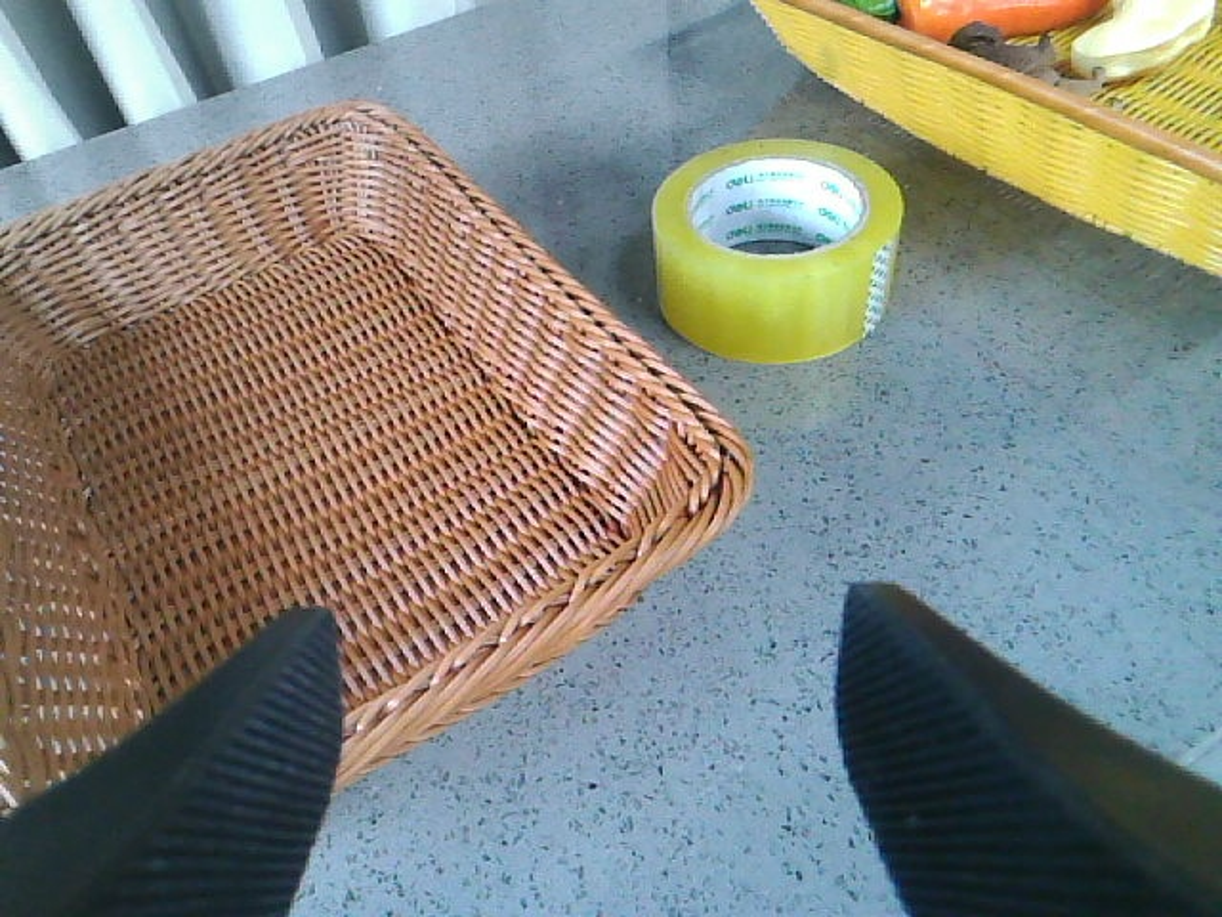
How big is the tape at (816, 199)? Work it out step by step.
Actual size ≈ 9.9 cm
Edge pixels: (655, 251), (894, 251)
Size in the image = 894 - 655 = 239 px
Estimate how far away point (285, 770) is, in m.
0.10
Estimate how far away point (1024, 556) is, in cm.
33.4
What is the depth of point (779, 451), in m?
0.38
